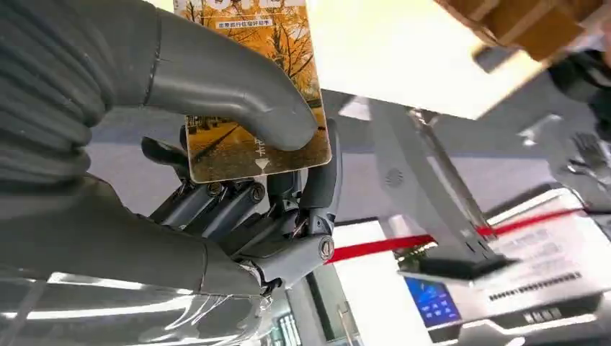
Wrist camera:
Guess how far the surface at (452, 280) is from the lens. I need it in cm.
The camera is 131.2 cm from the surface at (452, 280).
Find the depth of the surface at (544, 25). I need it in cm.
Around 19.0 cm.
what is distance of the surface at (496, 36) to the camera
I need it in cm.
The depth is 19.8 cm.
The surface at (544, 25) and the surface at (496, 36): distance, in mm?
I get 26 mm.
